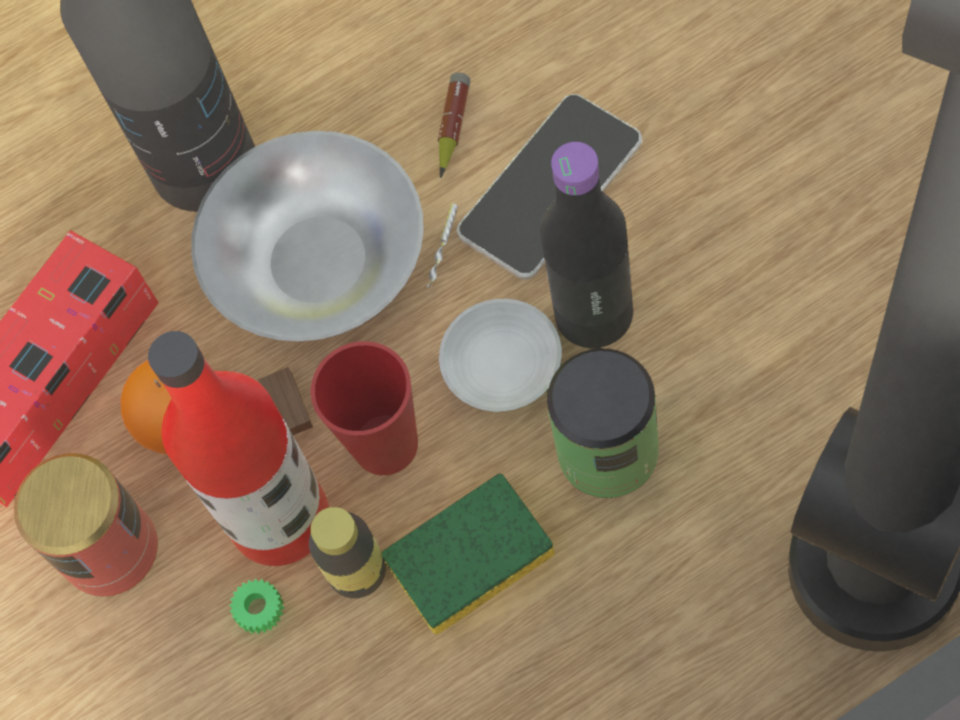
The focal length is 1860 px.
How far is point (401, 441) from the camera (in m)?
1.320
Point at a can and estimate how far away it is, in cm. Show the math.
Position in the image: (86, 524)
Edge pixels: (49, 562), (123, 488)
Size in the image = √((123 − 49)² + (562 − 488)²) = 105 px
Physical size ≈ 7.1 cm
Distance from the camera = focal length × physical size / size in the image = 1860 × 7.1 / 105 = 125.8 cm
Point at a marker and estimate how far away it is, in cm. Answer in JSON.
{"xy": [452, 117], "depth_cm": 147.4}
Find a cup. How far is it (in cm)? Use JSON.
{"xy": [367, 402], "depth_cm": 136.9}
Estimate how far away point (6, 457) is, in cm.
136.3
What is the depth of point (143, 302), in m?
1.432
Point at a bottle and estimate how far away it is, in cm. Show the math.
Position in the image: (236, 453)
Edge pixels: (183, 475), (281, 416)
Size in the image = √((281 − 183)² + (475 − 416)²) = 114 px
Physical size ≈ 7.3 cm
Distance from the camera = focal length × physical size / size in the image = 1860 × 7.3 / 114 = 119.1 cm
